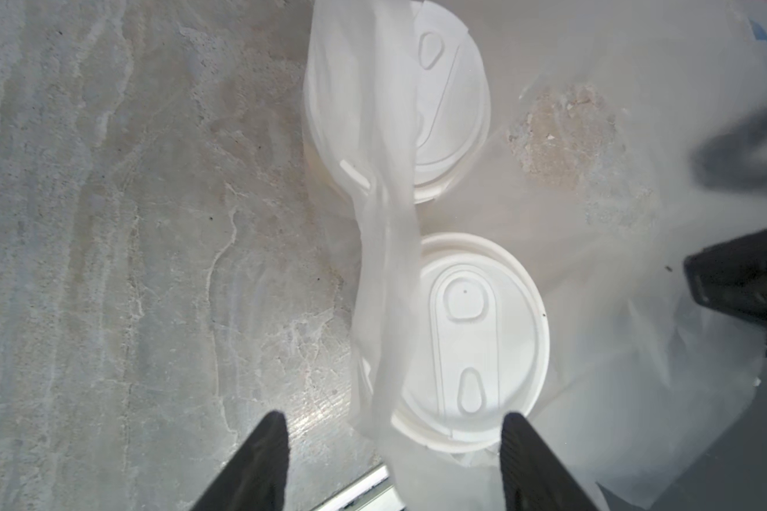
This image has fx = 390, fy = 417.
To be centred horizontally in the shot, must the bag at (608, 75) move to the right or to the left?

left

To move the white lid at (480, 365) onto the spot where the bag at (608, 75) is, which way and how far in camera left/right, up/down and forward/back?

20.3 centimetres to the right; 20.1 centimetres up; 28.1 centimetres forward

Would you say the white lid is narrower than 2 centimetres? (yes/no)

no

